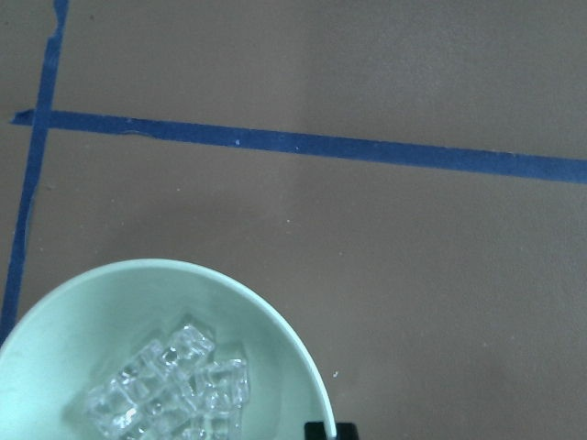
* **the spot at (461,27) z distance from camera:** 193 mm
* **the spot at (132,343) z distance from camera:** 193 mm
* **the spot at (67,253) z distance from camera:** 223 mm
